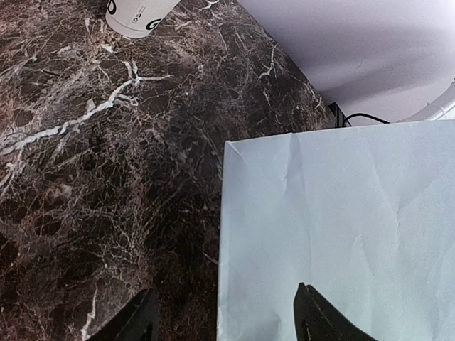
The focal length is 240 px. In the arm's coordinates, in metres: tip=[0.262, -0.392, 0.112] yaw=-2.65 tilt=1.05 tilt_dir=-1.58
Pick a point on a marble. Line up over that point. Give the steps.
Marble: at (117, 123)
Where the gripper would land: (143, 290)
Error right in the picture ~ -0.039 m
Error up in the picture ~ 0.130 m
Picture right, in the arm's axes = (cos(yaw), sin(yaw)) = (cos(-2.65), sin(-2.65)) = (-0.882, -0.472)
Picture up, in the arm's axes = (-sin(yaw), cos(yaw)) = (0.472, -0.882)
Move = error right * picture right + error up * picture up = -0.039 * (-0.882, -0.472) + 0.130 * (0.472, -0.882) = (0.096, -0.096) m
New position = tip + move = (0.262, -0.392) + (0.096, -0.096) = (0.358, -0.488) m
Distance to move = sqrt(0.096**2 + (-0.096)**2) = 0.136 m
Lined up before moving (within 0.02 m)? 0.136 >= 0.02, so no
